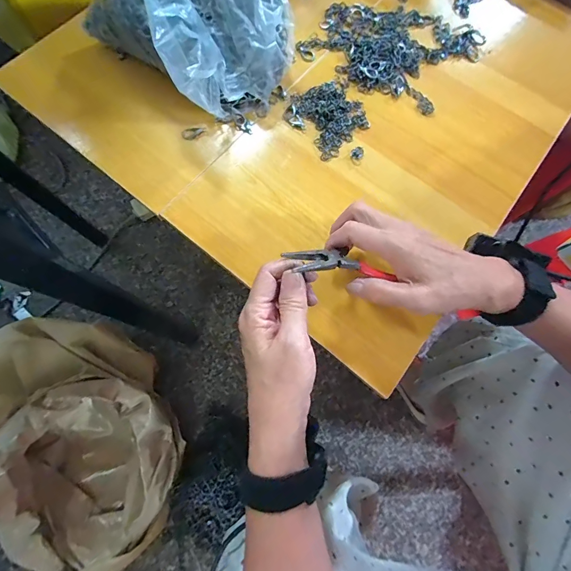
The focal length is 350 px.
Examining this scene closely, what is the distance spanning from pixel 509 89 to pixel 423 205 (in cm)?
20.7

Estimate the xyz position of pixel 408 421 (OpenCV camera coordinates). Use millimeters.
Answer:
(278, 300, 815)

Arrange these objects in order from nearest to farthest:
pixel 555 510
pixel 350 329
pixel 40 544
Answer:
pixel 350 329, pixel 555 510, pixel 40 544

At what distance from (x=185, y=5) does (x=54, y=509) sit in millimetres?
881

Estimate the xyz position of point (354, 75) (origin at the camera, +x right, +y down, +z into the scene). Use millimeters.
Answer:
(87, -264, 418)

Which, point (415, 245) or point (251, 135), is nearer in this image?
point (415, 245)

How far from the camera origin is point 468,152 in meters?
0.40

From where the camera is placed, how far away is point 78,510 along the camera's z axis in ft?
2.45

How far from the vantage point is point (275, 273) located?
0.28 m

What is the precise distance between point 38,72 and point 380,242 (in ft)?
1.49

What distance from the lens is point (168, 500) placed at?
0.73 m

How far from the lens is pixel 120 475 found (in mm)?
780

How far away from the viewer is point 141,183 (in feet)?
1.26

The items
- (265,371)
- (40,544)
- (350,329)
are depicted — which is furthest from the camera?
(40,544)

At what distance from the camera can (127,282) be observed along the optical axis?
2.889 feet

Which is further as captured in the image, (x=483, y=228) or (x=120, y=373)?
(x=120, y=373)

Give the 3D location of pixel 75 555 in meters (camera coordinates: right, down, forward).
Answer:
(-0.381, 0.487, 0.709)

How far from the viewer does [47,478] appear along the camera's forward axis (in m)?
0.75

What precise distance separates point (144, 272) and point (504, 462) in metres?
0.79

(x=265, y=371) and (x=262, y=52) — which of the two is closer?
(x=265, y=371)

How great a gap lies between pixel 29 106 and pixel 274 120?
0.946 feet

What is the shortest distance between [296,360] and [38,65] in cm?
47.1

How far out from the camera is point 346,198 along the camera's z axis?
383 mm
